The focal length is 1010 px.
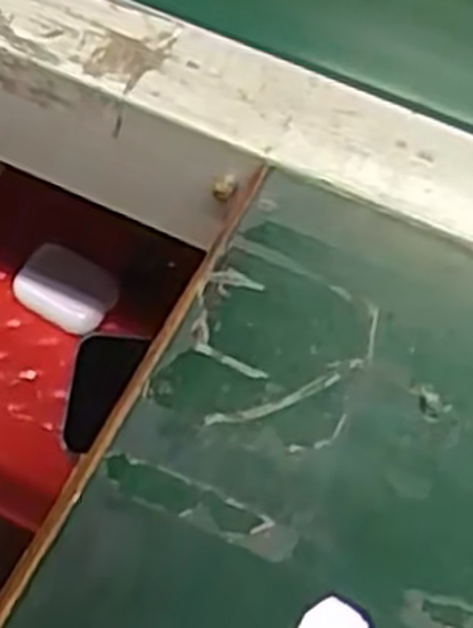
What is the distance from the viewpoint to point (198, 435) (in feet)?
0.851

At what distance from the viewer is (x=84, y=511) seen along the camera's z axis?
24.5cm

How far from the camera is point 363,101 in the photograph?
0.323 metres

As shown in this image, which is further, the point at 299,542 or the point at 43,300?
the point at 43,300

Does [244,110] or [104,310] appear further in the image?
[104,310]

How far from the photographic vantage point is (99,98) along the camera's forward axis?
319 mm

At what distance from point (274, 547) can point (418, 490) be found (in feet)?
0.136

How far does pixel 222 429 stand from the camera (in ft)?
0.857

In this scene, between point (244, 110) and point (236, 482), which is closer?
point (236, 482)

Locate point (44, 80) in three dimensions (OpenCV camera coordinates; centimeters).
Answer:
(-6.1, -7.4, 32.4)

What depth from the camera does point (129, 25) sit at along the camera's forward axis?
12.98 inches

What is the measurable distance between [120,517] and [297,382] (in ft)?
0.196

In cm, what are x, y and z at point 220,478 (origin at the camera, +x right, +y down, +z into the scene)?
(-0.4, 4.2, 25.5)

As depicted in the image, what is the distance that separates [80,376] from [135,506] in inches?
13.18

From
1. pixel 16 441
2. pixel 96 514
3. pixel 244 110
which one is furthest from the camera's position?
pixel 16 441

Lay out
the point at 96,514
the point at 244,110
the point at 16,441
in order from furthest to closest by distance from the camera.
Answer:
the point at 16,441 → the point at 244,110 → the point at 96,514

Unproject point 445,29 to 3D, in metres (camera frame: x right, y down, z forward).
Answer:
(0.076, -0.104, 0.387)

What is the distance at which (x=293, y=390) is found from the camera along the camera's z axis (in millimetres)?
268

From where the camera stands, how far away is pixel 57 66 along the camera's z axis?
0.318 meters

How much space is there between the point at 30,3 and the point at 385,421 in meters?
0.177

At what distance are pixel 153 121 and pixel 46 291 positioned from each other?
28.7 centimetres

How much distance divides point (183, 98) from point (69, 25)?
4.6cm

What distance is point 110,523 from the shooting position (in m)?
0.244
